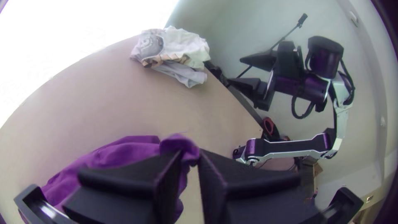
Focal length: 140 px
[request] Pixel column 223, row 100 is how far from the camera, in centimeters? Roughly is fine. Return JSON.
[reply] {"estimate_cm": 61}
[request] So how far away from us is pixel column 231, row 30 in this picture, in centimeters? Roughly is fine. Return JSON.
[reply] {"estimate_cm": 148}
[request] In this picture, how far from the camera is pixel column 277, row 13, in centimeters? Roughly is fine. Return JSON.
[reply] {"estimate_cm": 103}
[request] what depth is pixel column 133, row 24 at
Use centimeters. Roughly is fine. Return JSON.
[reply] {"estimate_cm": 69}
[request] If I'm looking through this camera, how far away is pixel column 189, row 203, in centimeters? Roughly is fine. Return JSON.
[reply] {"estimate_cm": 36}
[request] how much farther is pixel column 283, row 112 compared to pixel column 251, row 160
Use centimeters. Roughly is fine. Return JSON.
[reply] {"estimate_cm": 118}
